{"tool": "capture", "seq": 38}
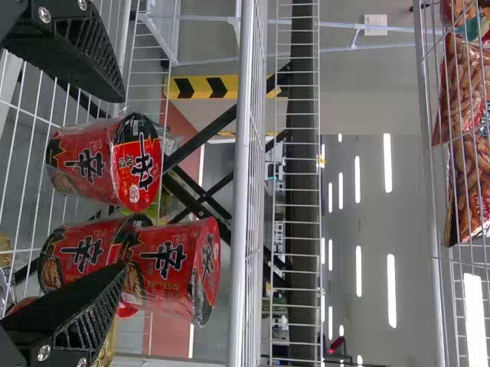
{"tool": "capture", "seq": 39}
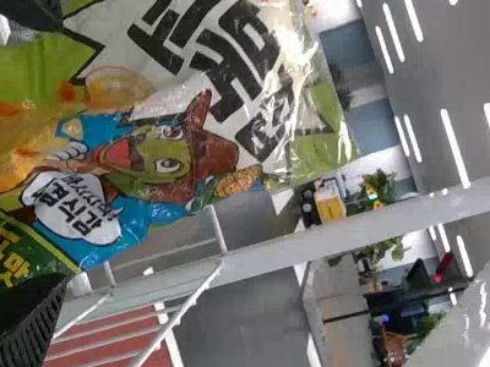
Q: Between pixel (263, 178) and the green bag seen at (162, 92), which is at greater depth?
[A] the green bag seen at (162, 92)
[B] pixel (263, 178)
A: [B] pixel (263, 178)
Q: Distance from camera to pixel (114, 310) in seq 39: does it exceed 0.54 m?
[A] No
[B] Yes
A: [A] No
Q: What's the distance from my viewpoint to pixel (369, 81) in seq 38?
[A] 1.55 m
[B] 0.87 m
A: [A] 1.55 m
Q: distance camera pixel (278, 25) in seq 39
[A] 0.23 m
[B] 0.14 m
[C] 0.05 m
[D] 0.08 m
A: [A] 0.23 m
